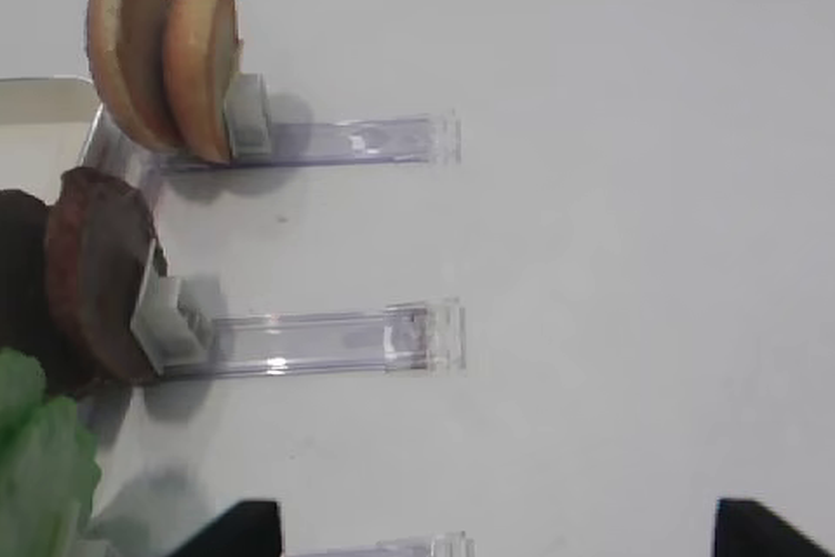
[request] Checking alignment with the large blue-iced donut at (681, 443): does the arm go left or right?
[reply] Not in frame
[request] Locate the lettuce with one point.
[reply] (7, 493)
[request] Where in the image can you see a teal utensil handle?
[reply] Not visible
